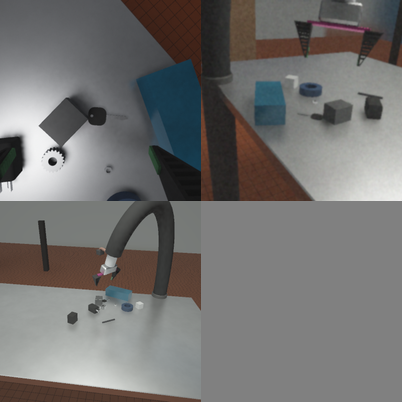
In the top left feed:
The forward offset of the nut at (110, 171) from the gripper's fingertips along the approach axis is 88mm.
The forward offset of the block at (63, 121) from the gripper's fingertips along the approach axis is 80mm.
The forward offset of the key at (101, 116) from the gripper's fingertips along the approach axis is 114mm.
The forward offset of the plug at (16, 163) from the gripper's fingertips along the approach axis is 71mm.
